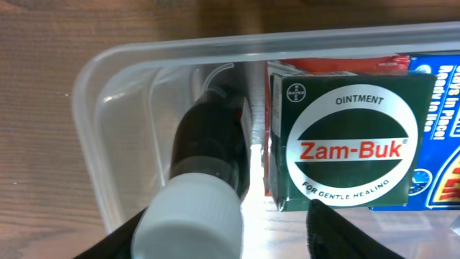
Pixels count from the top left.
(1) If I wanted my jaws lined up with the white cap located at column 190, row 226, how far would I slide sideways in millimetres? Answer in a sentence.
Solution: The side-to-side move that centers the gripper on the white cap located at column 190, row 226 is 9 mm to the left.
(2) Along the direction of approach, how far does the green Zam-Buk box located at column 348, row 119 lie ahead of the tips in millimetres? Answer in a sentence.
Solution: Moving straight along its axis, the tool tip reaches the level of the green Zam-Buk box located at column 348, row 119 after 19 mm.
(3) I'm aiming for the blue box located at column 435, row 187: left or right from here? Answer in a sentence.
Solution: Horizontally, the blue box located at column 435, row 187 is offset from the gripper to the right.
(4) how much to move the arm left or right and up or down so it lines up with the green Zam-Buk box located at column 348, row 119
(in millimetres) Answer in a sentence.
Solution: For the TCP to aim directly at the green Zam-Buk box located at column 348, row 119, the required in-plane correction is 50 mm to the right and 33 mm up.
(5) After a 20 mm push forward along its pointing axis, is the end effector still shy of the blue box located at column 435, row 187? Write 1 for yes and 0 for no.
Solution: 1
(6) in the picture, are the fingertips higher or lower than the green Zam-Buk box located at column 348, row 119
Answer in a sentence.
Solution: In the picture, the fingertips appear lower than the green Zam-Buk box located at column 348, row 119.
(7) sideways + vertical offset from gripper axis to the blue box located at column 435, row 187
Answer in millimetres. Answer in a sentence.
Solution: The in-plane displacement from the gripper axis to the blue box located at column 435, row 187 amounts to 132 mm to the right and 27 mm down.
